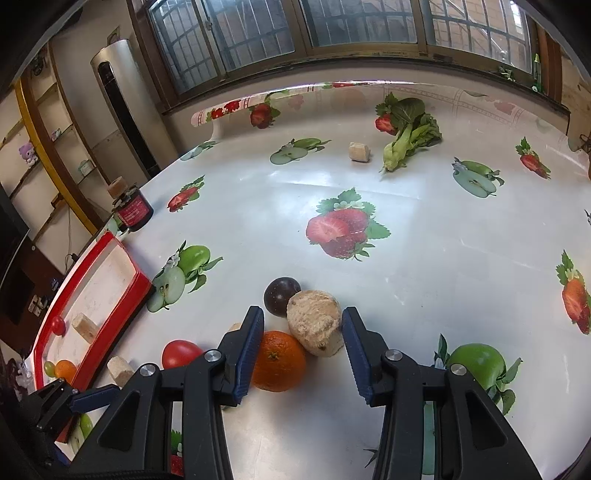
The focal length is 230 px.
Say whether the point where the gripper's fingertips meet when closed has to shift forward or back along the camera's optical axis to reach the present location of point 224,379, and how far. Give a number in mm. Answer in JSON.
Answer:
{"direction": "back", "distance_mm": 61}

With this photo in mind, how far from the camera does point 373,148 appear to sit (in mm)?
289

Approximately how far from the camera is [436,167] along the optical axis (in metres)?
0.235

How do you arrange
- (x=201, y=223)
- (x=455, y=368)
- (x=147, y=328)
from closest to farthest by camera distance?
1. (x=455, y=368)
2. (x=147, y=328)
3. (x=201, y=223)

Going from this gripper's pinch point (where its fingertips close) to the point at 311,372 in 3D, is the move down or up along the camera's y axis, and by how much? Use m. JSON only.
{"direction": "down", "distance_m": 0.037}

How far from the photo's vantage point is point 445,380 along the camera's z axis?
0.062 meters

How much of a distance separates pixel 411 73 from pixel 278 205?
3.314 ft

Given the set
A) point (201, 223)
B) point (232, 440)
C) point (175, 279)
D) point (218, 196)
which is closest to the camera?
point (232, 440)

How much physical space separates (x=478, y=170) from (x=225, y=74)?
1659 millimetres

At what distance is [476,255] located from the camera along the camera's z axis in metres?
0.150

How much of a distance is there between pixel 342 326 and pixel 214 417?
0.262ft

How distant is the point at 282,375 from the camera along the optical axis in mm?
106

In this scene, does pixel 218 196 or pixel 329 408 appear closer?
pixel 329 408

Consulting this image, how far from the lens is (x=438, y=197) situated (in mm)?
200

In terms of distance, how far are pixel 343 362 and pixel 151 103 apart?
211.0 centimetres

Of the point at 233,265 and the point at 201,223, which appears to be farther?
the point at 201,223

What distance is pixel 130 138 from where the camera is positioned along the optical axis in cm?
124.8

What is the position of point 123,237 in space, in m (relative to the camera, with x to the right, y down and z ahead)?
(-0.309, -0.028, 0.307)

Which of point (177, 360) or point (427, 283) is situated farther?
point (427, 283)

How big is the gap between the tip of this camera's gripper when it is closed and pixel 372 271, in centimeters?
6.9

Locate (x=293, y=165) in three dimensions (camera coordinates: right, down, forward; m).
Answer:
(-0.010, -0.123, 0.300)

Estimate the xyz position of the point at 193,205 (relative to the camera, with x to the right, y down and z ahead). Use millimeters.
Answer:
(-156, -70, 298)

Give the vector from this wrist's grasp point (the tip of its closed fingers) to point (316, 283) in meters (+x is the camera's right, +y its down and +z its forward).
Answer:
(0.011, -0.015, 0.041)

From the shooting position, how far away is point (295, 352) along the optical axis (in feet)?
0.375

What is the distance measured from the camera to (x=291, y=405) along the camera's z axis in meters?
0.117

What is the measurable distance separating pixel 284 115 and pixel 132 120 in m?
1.641

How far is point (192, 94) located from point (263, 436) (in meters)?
2.090
